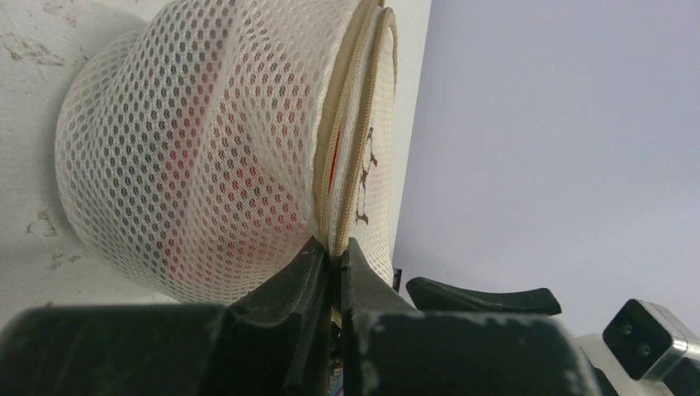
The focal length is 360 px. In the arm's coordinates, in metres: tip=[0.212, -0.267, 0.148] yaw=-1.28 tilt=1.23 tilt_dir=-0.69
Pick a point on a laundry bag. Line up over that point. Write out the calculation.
Laundry bag: at (224, 134)
Spot straight below the gripper: (117, 199)
Offset right in the picture ≈ -0.020 m, after correcting for the viewing angle (in raw pixels, the point is right of the landing spot)
Offset up in the picture ≈ 0.046 m
Picture right, in the arm's axes = (cos(yaw), sin(yaw)) = (cos(-1.28), sin(-1.28)) = (0.287, -0.958)
Picture up, in the arm's axes = (-sin(yaw), cos(yaw)) = (0.958, 0.287)
Move = offset right · picture right + offset up · picture up = -0.020 · (0.287, -0.958) + 0.046 · (0.958, 0.287) = (0.038, 0.032) m
Goal = tip + move = (0.212, -0.267) + (0.038, 0.032) = (0.250, -0.235) m
Distance to move = √(0.038² + 0.032²) = 0.050 m
Lined up before moving (within 0.02 m)? 0.050 ≥ 0.02, so no
